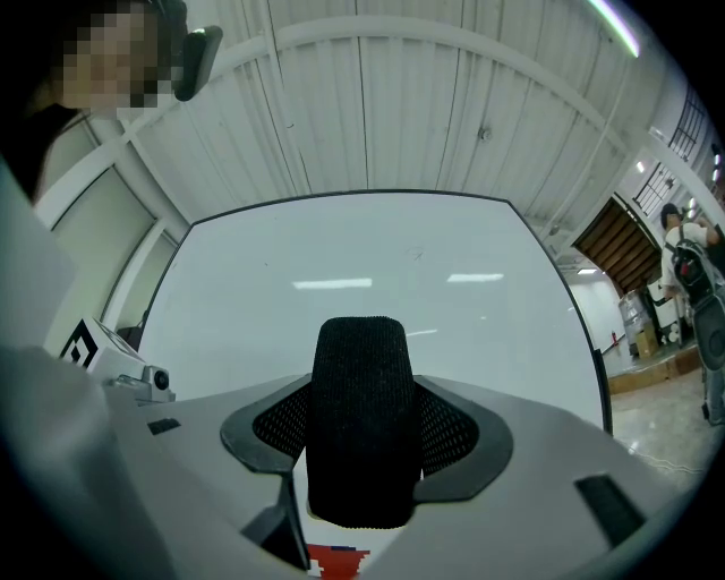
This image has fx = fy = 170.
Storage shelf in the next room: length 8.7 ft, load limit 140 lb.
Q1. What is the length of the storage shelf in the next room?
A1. The storage shelf in the next room is 8.7 ft long.

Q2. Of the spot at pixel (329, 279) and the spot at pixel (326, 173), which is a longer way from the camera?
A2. the spot at pixel (326, 173)

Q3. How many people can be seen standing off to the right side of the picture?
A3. There is one person standing on the right side.

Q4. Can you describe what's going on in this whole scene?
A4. A wide fisheye view shows a large whiteboard under a white ceiling in a big indoor space, with a dark, ribbed pad held by the gripper in front of it. A person with a blurred-out face is at the upper left, and someone else stands in the background on the right. Part of a white box with a black-and-white pattern and a small camera-like device are visible on the left.

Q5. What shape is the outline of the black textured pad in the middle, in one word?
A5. Rectangular

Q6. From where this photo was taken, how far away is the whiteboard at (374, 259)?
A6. about 35.9cm

